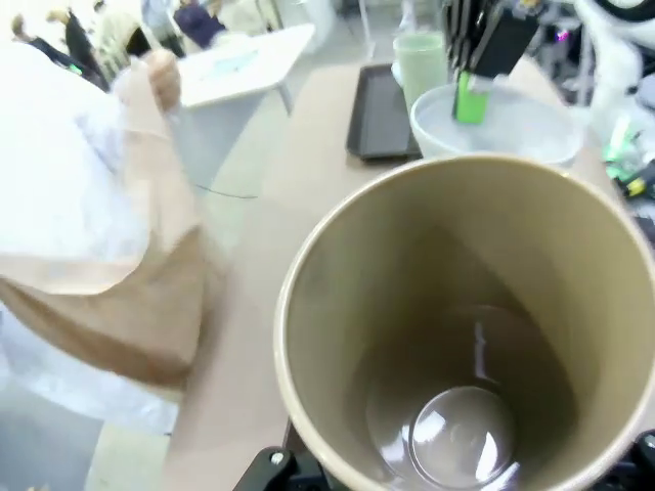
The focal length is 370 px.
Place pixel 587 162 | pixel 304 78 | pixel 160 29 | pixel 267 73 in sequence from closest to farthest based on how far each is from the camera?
pixel 587 162 → pixel 267 73 → pixel 304 78 → pixel 160 29

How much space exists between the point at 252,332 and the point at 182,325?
8.3cm

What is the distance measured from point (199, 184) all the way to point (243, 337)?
2.145m

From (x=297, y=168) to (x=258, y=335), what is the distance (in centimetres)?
30.8

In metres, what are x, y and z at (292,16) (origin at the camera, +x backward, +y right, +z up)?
(-3.590, -0.394, 2.644)

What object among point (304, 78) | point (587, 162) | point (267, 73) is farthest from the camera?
point (304, 78)

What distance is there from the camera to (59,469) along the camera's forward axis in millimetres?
1154

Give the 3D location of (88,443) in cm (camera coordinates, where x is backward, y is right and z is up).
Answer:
(-123.5, -105.3, -84.8)

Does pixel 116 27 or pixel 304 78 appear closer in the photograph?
pixel 304 78

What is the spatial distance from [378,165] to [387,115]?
0.518ft

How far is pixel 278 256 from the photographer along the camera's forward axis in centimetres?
49.5

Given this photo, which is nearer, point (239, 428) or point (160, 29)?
point (239, 428)

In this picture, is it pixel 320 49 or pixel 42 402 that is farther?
pixel 320 49

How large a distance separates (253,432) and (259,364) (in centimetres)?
7.8

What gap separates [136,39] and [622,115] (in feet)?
19.249

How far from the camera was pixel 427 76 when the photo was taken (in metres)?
0.522

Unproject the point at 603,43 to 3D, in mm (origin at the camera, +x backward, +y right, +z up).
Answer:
(-559, 613, 461)

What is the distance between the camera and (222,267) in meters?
0.503

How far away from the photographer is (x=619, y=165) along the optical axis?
0.673m

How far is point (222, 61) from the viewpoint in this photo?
1288mm

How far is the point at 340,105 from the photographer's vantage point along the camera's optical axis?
2.409 ft

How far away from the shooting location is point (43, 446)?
4.036 ft

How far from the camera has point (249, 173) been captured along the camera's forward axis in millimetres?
2322
